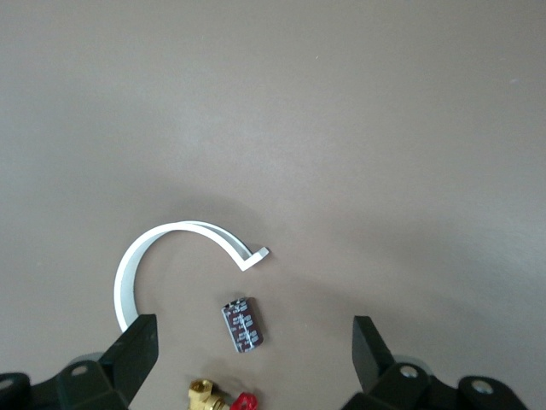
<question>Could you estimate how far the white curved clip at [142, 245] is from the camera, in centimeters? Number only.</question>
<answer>35.3</answer>
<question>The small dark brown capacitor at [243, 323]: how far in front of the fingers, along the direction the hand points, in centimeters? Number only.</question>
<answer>15.6</answer>
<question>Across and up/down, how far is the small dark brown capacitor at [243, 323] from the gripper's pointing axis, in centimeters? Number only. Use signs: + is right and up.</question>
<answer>[-2.2, -6.4]</answer>
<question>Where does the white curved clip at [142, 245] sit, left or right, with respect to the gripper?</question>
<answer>left</answer>
